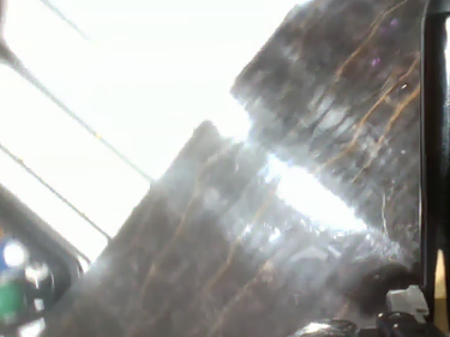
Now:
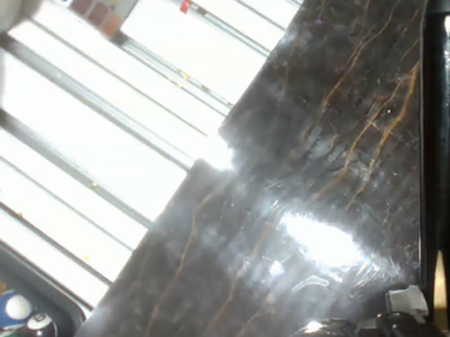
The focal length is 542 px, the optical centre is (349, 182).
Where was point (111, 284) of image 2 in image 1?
[110, 239]
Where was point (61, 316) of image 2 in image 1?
[58, 265]
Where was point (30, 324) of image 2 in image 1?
[27, 271]
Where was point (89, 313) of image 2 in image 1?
[86, 265]
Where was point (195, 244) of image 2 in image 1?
[196, 205]
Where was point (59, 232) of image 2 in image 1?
[59, 180]
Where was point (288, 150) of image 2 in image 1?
[297, 117]
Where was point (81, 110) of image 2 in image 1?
[86, 57]
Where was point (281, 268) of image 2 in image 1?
[281, 237]
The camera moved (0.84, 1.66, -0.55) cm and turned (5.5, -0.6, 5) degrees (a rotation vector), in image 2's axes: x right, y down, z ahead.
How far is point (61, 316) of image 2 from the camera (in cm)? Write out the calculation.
Same point in image 1: (58, 265)
Lens distortion: small
With the camera's turn undone = (58, 265) rotated by (-5.5, 0.6, -5) degrees = (70, 344)
Shift in y = 344 − 316 = 28 px
Pixels from centre = 344 − 182 = 162 px
Depth = (focal length × move down − pixels from centre × move ahead) ÷ shift = (542 × 1.66 − 162 × (-0.55)) ÷ 28 = (899.72 − (-89.1)) ÷ 28 = 988.82 ÷ 28 = 35.3 cm
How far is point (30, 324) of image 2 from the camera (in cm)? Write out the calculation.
Same point in image 1: (27, 271)
Lens distortion: small
With the camera's turn undone = (27, 271) rotated by (-5.5, 0.6, -5) degrees = (39, 353)
Shift in y = 353 − 324 = 29 px
Pixels from centre = 353 − 182 = 171 px
Depth = (focal length × move down − pixels from centre × move ahead) ÷ shift = (542 × 1.66 − 171 × (-0.55)) ÷ 29 = (899.72 − (-94.05)) ÷ 29 = 993.77 ÷ 29 = 34.3 cm
